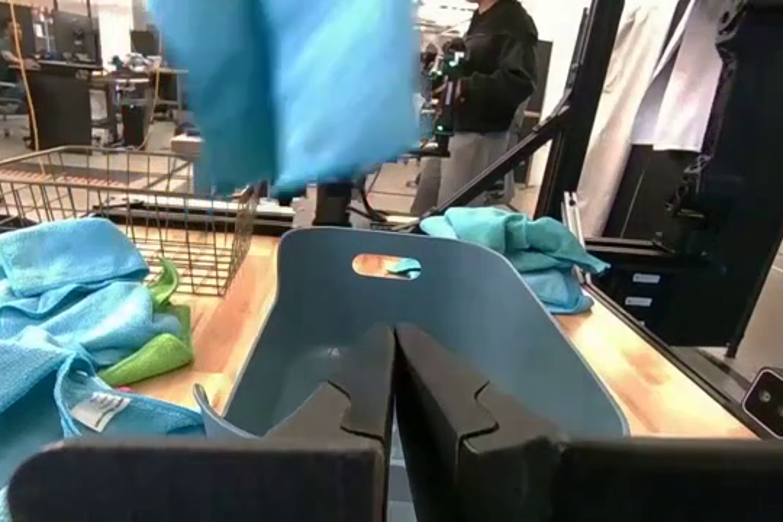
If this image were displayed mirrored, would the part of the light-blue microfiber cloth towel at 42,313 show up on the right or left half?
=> Right.
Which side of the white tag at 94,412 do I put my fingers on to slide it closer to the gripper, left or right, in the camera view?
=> Left.
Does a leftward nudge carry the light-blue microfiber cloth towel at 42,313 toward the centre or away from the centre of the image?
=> Away from the centre.
